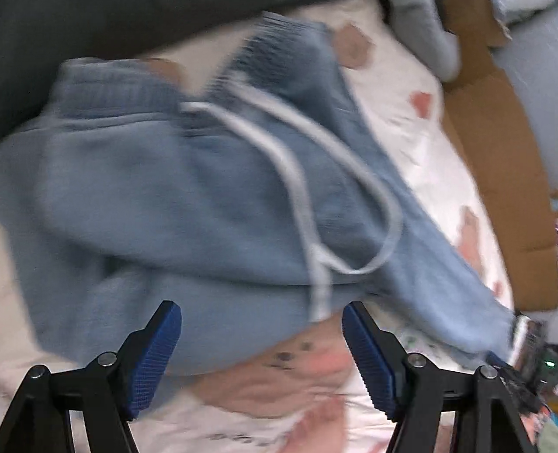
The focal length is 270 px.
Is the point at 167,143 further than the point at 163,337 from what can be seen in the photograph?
Yes

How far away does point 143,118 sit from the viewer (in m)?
0.156

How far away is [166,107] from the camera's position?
16.8cm

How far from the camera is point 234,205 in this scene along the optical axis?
0.627ft

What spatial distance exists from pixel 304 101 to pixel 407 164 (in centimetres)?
25.1

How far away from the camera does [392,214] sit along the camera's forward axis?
25.4cm

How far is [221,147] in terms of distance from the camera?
18.8 centimetres

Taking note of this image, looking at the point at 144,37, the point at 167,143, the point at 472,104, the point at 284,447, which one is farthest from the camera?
the point at 472,104

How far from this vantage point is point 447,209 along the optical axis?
451 mm

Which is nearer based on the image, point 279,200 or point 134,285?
point 134,285

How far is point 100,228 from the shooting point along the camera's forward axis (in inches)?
5.68

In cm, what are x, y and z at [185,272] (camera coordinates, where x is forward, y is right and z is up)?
(17.3, -6.4, -3.1)

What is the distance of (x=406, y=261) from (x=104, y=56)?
14.95 inches

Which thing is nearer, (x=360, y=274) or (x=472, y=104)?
(x=360, y=274)

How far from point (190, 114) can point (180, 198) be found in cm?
7.2

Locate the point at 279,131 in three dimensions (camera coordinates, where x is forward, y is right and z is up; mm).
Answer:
(205, 1, 76)

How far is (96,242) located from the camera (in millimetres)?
144

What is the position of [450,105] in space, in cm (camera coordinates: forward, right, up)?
(56.8, 47.1, 33.2)

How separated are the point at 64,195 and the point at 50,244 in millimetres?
75

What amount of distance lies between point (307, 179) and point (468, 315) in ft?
1.527

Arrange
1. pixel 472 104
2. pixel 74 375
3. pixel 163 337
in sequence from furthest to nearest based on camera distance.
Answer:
pixel 472 104 → pixel 163 337 → pixel 74 375

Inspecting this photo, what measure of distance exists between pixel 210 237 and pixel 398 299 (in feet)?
0.771

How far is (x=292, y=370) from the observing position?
0.860ft
